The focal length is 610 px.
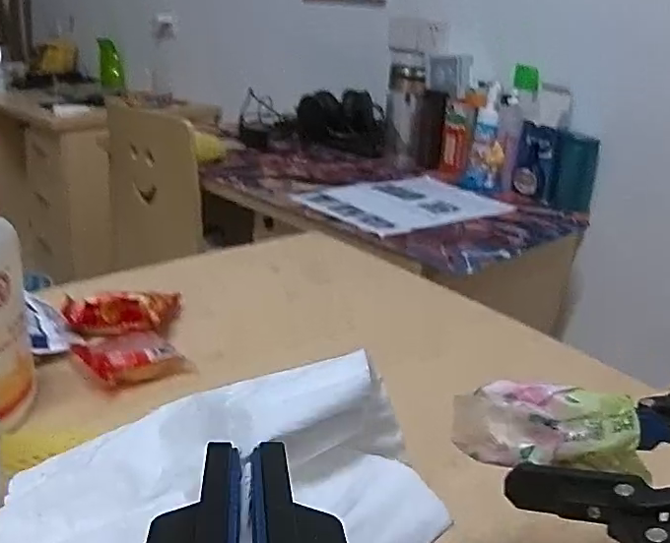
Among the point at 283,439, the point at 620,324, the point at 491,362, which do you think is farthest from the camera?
the point at 620,324

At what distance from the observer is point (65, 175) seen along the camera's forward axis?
1.571 metres

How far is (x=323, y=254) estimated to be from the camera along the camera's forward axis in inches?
28.25

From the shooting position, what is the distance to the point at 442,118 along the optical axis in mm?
1224

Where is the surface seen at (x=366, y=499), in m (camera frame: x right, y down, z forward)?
(0.007, 0.048, 0.121)

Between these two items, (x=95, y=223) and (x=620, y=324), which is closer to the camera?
(x=620, y=324)

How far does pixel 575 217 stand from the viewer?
1.043m

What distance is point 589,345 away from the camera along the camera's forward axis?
1.175 metres

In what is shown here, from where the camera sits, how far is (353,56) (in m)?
1.463

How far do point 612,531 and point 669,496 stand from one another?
2.4cm

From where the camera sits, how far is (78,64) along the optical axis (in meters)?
2.586

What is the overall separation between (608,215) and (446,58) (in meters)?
0.467

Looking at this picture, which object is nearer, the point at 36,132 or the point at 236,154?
the point at 236,154

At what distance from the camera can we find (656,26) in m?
0.942

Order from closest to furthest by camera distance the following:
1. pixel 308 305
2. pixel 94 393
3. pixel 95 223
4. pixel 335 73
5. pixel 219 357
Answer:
pixel 94 393, pixel 219 357, pixel 308 305, pixel 335 73, pixel 95 223

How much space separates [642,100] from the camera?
1001 millimetres

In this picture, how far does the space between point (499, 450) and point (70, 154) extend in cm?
162.1

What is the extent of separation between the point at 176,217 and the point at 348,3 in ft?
2.530

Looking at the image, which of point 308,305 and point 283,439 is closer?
point 283,439

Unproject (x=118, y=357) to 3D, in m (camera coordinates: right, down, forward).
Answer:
(-0.153, 0.061, 0.409)

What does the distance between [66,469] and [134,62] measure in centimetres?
238.6

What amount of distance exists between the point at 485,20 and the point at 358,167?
438mm

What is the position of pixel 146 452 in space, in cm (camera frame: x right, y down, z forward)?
(-4.4, 4.3, 13.3)
